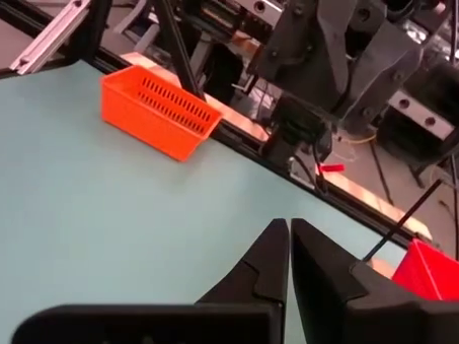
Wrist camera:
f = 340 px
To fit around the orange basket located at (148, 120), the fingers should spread 140 mm.
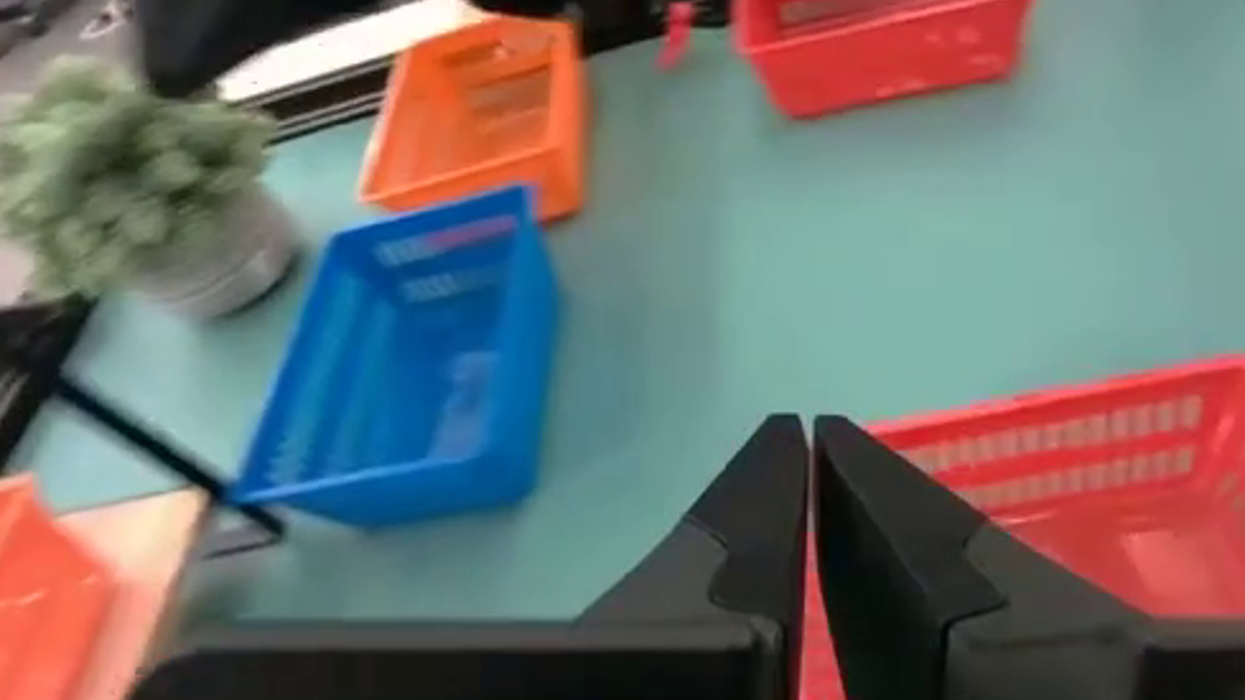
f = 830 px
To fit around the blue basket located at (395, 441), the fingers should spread 119 mm.
